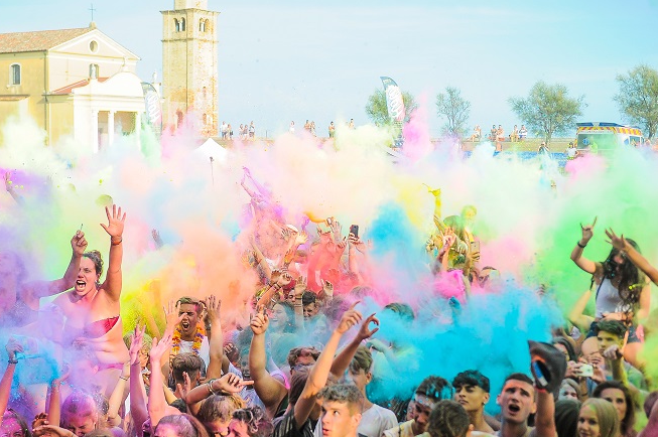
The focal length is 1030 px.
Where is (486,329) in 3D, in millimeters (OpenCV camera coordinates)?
(803, 570, 5337)

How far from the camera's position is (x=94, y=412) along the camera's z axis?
4672mm

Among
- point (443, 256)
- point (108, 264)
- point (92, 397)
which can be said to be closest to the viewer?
point (92, 397)

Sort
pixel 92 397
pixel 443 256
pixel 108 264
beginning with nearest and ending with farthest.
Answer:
pixel 92 397
pixel 108 264
pixel 443 256

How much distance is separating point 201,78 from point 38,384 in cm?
469

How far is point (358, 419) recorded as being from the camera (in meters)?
4.21

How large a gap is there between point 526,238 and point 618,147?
0.91 meters

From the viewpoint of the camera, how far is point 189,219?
23.9 feet

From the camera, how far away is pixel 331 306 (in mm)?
6621

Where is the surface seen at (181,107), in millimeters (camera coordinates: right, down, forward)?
(-1395, -1056, 9759)

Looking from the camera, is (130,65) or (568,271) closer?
(568,271)

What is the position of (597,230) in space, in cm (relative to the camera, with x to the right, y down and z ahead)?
(157, 7, 615)

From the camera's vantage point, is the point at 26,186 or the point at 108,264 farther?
the point at 26,186

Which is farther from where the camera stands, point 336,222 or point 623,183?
point 336,222

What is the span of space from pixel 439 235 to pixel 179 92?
10.8 ft

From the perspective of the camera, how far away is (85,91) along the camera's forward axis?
8601 mm

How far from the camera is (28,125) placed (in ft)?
26.7

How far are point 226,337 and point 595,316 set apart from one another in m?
2.05

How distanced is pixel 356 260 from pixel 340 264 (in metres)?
0.13

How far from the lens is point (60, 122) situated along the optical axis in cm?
857

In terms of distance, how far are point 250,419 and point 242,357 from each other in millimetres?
1287

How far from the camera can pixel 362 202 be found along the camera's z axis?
8250 millimetres

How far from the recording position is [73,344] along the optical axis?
526 centimetres
